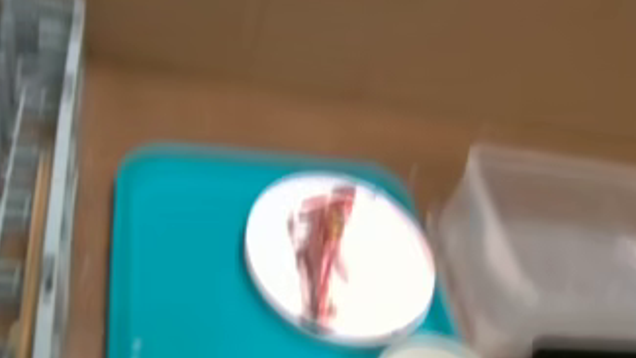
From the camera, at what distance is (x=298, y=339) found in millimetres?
537

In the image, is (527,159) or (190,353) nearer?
(190,353)

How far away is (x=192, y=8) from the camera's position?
0.692m

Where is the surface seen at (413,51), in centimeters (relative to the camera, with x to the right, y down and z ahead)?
(11.7, -15.3, 77.8)

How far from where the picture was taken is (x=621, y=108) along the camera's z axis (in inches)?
35.80

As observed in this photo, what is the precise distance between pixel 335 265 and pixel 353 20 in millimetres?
294

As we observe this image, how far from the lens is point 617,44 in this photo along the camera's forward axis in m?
0.817

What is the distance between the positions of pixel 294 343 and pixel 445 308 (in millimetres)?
159

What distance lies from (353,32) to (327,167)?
0.552 feet

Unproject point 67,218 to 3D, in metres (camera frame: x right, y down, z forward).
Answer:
(-0.180, 0.029, 0.466)

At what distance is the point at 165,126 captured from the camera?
2.238 ft

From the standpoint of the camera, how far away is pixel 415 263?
2.041 feet

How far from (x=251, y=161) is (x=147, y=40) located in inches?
7.27

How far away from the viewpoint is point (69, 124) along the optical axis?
1.637 ft

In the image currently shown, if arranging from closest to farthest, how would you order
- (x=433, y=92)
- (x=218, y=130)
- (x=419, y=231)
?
(x=419, y=231)
(x=218, y=130)
(x=433, y=92)

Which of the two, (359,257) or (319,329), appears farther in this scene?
(359,257)

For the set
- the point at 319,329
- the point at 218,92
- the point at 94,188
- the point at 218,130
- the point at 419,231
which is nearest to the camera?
the point at 319,329

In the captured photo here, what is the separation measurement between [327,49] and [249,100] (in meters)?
0.109

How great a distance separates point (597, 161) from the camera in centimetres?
90.1

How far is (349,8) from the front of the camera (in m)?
0.721

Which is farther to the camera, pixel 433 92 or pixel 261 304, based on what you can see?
pixel 433 92

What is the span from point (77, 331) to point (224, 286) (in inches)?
4.89

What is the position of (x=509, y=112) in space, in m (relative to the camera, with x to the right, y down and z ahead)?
(0.267, -0.092, 0.880)
